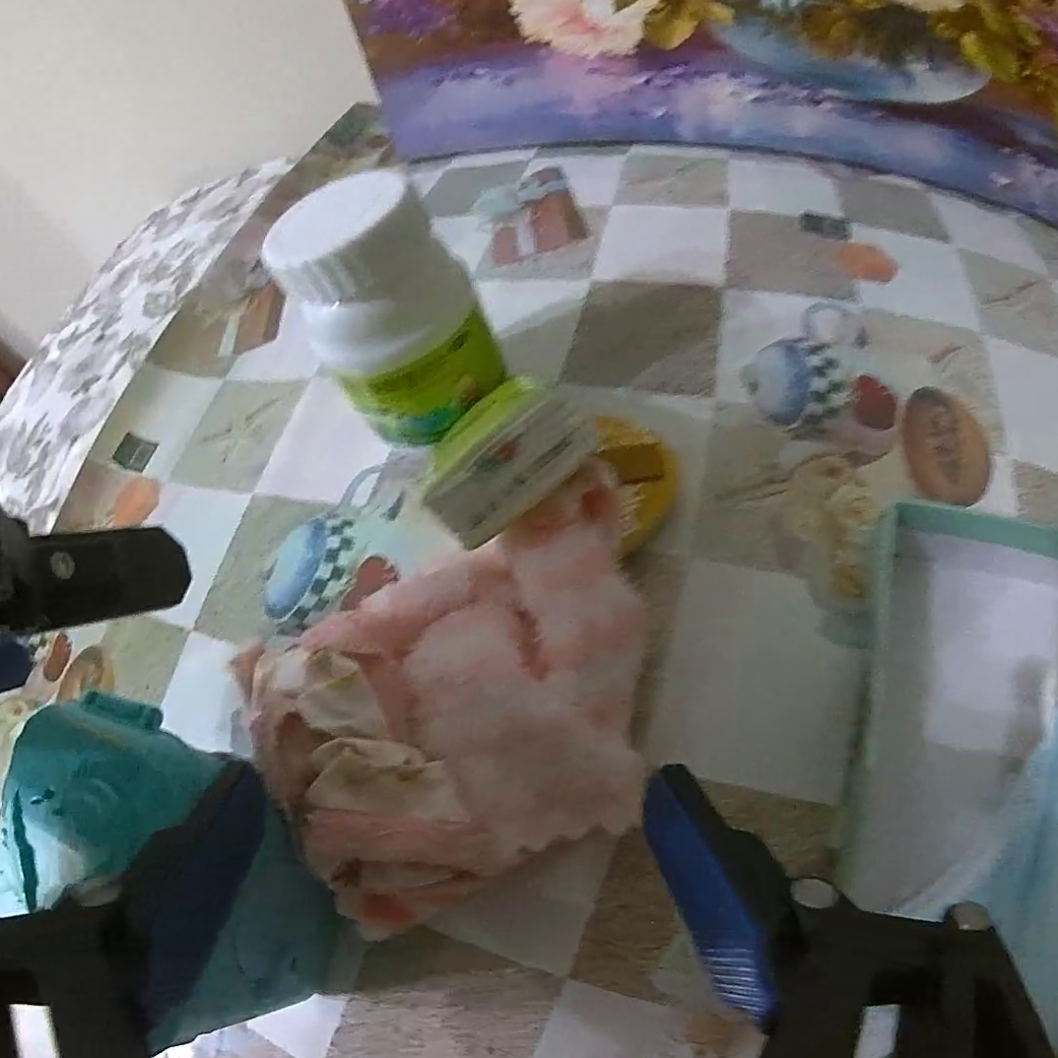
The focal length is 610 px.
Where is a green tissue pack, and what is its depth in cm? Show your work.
Pixel: (508, 473)
Opposite edges: (434, 513), (569, 400)
Size in the image = √((569 - 434)² + (513 - 400)²) = 176 px
Real size ≈ 4.6 cm
Depth = focal length × real size / size in the image = 610 × 4.6 / 176 = 15.9 cm
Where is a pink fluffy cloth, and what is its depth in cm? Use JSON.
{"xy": [469, 699], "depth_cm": 14.7}
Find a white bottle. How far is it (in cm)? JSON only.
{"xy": [390, 305], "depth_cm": 16.1}
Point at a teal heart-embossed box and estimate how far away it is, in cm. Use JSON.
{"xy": [95, 798], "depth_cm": 11.4}
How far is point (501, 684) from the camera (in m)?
0.146
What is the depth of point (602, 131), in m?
0.281
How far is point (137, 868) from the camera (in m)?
0.077
